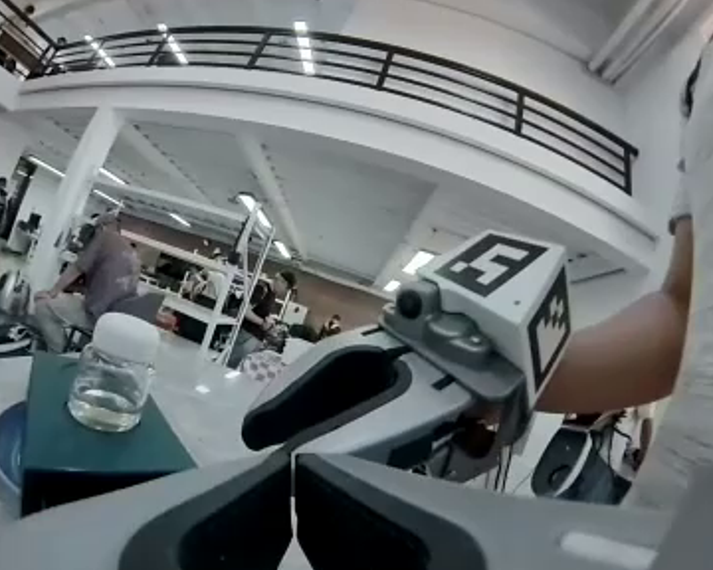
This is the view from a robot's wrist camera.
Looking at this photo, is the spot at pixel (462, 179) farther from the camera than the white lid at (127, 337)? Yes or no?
Yes.
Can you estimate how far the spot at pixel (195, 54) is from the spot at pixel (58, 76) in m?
2.14 metres.
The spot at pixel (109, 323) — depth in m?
0.21 metres.
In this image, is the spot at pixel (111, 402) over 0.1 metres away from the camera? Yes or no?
Yes.
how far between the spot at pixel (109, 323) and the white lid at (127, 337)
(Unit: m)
0.02 metres.
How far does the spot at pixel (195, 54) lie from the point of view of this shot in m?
2.65 metres.
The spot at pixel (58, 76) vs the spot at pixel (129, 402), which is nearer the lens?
The spot at pixel (129, 402).
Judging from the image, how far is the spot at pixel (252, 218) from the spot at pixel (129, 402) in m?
2.31 metres.
